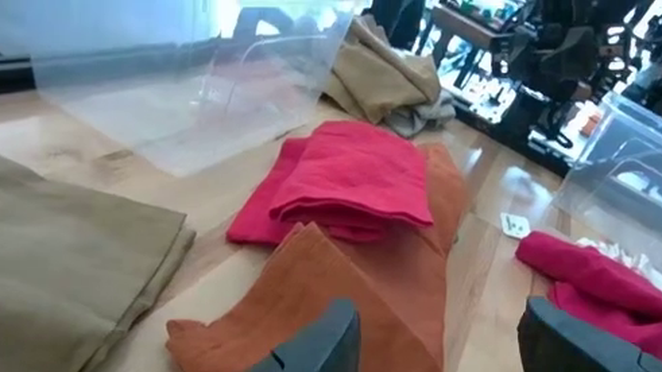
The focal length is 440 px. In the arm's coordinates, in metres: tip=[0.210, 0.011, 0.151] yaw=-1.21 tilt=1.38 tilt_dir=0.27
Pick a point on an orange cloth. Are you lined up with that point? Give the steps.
Orange cloth: pixel (386, 272)
Going straight down, the gripper lands: below the picture
Gap right in the picture ~ 0.026 m
Gap up in the picture ~ 0.165 m
Picture right, in the arm's axes = (cos(yaw), sin(yaw)) = (cos(-1.21), sin(-1.21)) = (0.353, -0.936)
Picture up, in the arm's axes = (-sin(yaw), cos(yaw)) = (0.936, 0.353)
Move = gap right * picture right + gap up * picture up = 0.026 * (0.353, -0.936) + 0.165 * (0.936, 0.353) = (0.164, 0.034) m
Goal = tip + move = (0.210, 0.011) + (0.164, 0.034) = (0.374, 0.045) m
Distance to move = sqrt(0.164**2 + 0.034**2) = 0.167 m
Lined up (within 0.02 m)? 0.167 >= 0.02, so no
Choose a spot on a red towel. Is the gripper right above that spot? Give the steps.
Red towel: pixel (602, 293)
Going straight down, the gripper lands: below the picture
Gap right in the picture ~ 0.228 m
Gap up in the picture ~ 0.228 m
Picture right, in the arm's axes = (cos(yaw), sin(yaw)) = (cos(-1.21), sin(-1.21)) = (0.353, -0.936)
Picture up, in the arm's axes = (-sin(yaw), cos(yaw)) = (0.936, 0.353)
Move = gap right * picture right + gap up * picture up = 0.228 * (0.353, -0.936) + 0.228 * (0.936, 0.353) = (0.294, -0.133) m
Goal = tip + move = (0.210, 0.011) + (0.294, -0.133) = (0.504, -0.122) m
Distance to move = sqrt(0.294**2 + (-0.133)**2) = 0.323 m
Lined up (within 0.02 m)? 0.323 >= 0.02, so no
